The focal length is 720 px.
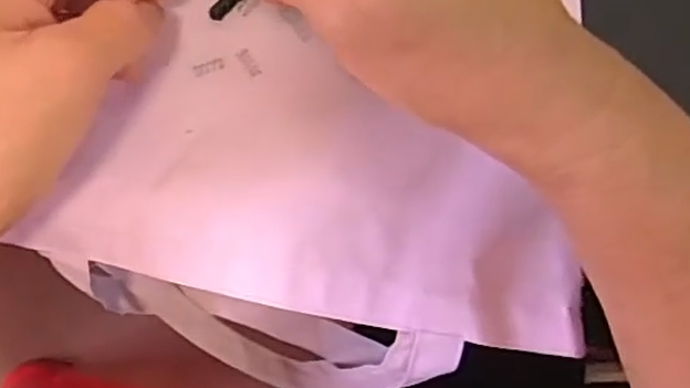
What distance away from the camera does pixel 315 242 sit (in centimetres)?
28.6

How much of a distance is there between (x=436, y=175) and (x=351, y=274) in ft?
0.165

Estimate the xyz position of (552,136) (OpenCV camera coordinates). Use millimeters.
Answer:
(55, -17, 212)

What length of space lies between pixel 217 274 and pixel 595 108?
147mm

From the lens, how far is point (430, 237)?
28.8 centimetres

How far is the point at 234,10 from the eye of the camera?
0.991 ft

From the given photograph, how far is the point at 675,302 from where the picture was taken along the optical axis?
0.234 m

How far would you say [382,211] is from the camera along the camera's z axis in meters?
0.289

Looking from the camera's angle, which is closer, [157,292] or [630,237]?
[630,237]

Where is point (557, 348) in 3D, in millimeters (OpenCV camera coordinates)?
(75, 55, 291)

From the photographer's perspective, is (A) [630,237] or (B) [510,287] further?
(B) [510,287]

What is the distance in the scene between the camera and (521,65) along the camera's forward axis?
201 mm

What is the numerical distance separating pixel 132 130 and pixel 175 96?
23 mm

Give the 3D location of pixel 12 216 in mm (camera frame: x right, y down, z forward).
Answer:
(-108, 8, 223)

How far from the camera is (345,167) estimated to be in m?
0.290

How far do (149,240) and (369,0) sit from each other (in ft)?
0.449

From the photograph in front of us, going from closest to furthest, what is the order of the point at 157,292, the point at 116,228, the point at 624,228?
the point at 624,228
the point at 116,228
the point at 157,292

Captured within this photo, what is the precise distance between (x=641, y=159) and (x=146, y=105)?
17.6cm

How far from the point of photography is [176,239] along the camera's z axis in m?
0.279

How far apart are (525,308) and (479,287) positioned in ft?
0.071

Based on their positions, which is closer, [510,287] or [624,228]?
[624,228]

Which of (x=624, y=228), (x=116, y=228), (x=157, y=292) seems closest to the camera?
(x=624, y=228)

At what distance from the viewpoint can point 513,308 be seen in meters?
0.299
